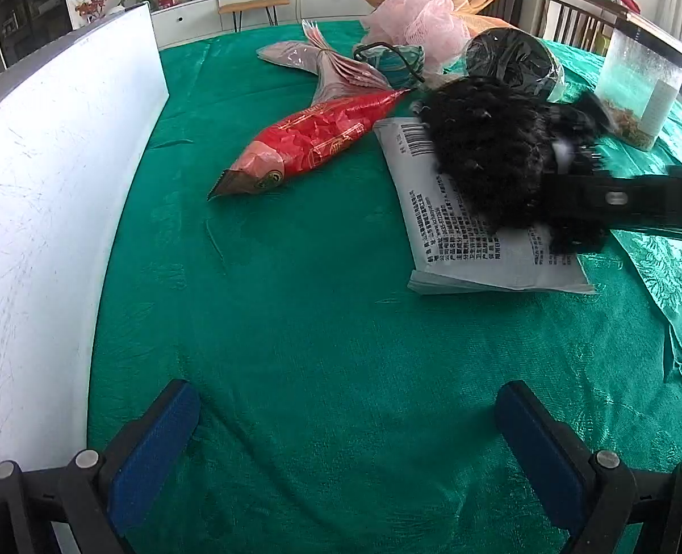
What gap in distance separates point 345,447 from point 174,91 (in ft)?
1.091

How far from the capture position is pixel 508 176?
0.110 m

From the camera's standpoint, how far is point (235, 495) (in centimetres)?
9.0

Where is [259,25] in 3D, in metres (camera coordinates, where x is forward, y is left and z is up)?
(2.014, 0.598, 1.829)

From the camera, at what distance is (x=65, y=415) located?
88mm

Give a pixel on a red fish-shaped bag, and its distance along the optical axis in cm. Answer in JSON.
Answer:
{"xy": [318, 143], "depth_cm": 17.0}

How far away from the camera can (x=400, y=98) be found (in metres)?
0.193

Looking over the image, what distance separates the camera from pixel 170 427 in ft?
0.281

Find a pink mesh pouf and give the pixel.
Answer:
[421,18]

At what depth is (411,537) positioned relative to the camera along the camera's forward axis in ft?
0.268

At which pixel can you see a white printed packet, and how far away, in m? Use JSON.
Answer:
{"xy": [477, 245], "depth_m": 0.130}

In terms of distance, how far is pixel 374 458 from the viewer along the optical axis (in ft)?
0.321

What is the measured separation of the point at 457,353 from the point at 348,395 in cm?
4.2

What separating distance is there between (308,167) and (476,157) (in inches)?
3.38

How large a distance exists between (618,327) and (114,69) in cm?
30.6

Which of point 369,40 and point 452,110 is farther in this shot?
point 369,40

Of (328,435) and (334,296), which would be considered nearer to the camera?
(328,435)

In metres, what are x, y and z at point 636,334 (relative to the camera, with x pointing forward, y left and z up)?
(0.119, -0.138, -0.026)

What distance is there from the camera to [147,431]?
0.075 metres

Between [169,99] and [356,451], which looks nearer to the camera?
[356,451]

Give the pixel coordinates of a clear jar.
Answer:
[642, 86]

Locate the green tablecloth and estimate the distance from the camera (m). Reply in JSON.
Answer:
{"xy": [313, 319], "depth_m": 0.129}
